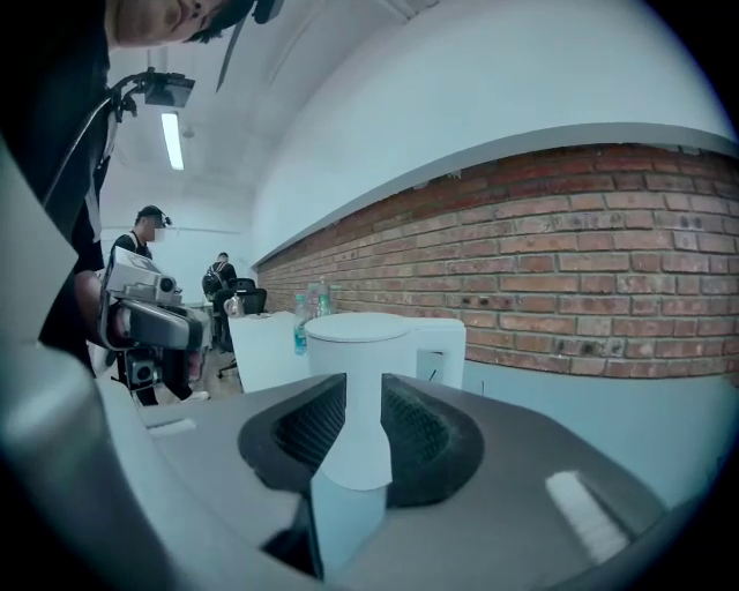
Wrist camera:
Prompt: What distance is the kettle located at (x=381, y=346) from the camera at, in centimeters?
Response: 16.4 cm

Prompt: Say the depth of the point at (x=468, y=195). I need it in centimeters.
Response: 53.5 cm

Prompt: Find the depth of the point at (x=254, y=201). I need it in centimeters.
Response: 301.4 cm

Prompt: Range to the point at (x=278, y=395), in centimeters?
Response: 7.1 cm

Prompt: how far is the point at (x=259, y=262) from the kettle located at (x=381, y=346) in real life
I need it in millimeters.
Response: 3038 mm

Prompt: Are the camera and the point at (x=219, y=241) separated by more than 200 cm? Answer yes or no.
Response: yes

